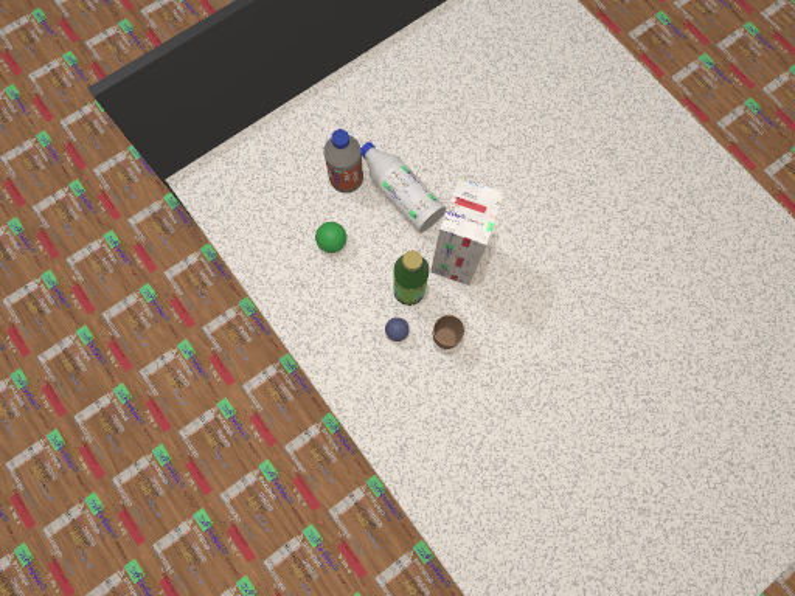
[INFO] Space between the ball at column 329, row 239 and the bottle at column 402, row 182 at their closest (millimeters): 99
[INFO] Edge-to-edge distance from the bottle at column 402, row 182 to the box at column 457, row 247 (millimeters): 21
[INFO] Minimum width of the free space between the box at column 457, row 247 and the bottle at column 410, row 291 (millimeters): 22
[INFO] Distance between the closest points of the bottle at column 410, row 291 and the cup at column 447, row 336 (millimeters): 54
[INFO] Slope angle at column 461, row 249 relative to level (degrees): 90
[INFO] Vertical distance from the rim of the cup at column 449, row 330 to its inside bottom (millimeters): 66
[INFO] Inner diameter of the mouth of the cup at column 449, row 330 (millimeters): 50
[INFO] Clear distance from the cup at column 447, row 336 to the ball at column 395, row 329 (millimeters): 41
